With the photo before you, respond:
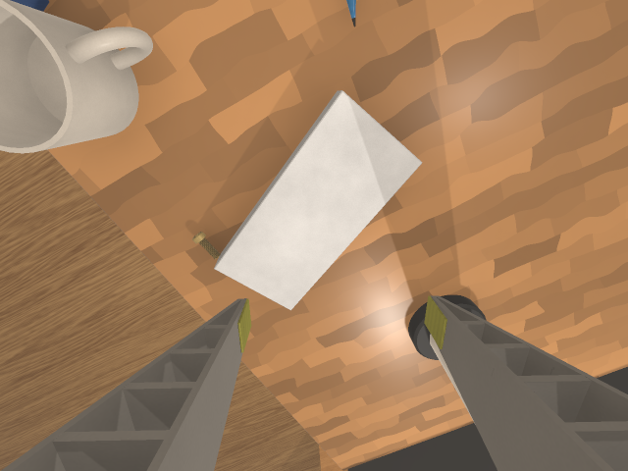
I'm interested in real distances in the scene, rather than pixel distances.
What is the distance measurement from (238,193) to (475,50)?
234 millimetres

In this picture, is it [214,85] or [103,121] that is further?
[214,85]

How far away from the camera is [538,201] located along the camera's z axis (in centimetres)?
30.0

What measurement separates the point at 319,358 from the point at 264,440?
4.799 ft

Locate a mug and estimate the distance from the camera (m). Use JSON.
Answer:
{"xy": [85, 81], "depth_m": 0.171}

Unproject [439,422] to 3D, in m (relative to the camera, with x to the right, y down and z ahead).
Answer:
(0.197, 0.295, 0.456)

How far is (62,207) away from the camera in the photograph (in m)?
0.902

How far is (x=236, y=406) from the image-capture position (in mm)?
1368

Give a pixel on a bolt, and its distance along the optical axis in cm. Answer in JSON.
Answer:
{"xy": [206, 244], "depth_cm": 28.3}

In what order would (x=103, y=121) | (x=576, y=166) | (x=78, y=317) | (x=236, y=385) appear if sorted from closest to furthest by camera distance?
(x=103, y=121)
(x=576, y=166)
(x=78, y=317)
(x=236, y=385)

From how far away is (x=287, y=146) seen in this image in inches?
10.14

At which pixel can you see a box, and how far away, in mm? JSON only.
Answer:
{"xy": [317, 203], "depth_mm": 253}

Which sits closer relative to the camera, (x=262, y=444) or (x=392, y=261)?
(x=392, y=261)

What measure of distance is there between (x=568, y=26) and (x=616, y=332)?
402 millimetres

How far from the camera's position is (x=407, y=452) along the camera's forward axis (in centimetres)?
52.4

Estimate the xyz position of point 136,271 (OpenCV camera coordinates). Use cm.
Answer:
(-62.4, 12.6, 101.8)

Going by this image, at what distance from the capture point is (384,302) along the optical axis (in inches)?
13.49

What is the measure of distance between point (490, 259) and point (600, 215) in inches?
4.79

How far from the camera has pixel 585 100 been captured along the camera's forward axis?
260mm

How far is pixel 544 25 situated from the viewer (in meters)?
0.232
